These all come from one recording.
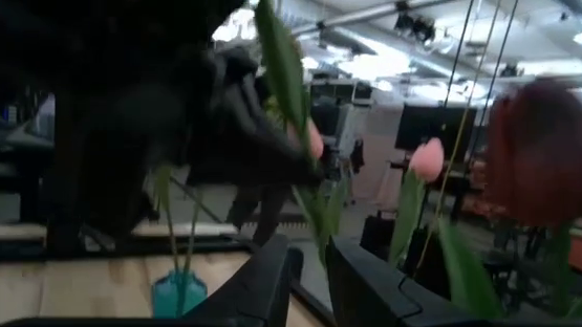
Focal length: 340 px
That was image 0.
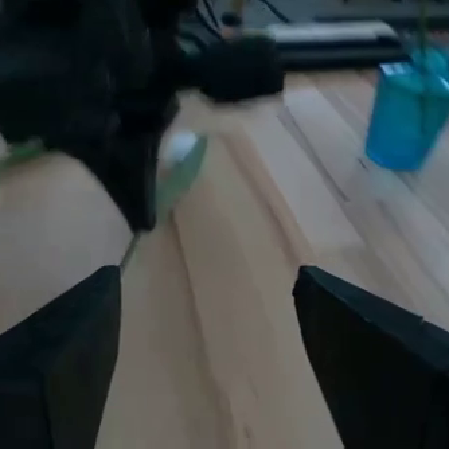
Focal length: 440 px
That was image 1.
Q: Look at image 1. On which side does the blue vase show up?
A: right
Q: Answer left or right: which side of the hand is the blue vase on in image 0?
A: left
